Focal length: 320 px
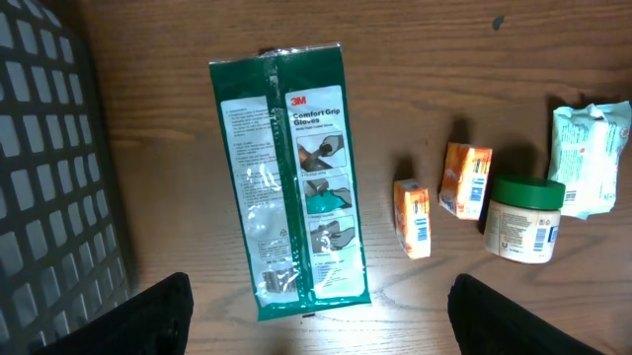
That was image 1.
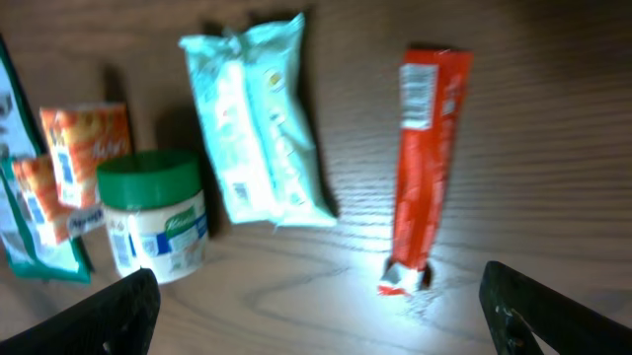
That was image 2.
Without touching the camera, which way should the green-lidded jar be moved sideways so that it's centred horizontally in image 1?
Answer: left
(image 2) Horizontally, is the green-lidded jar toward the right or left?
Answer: left
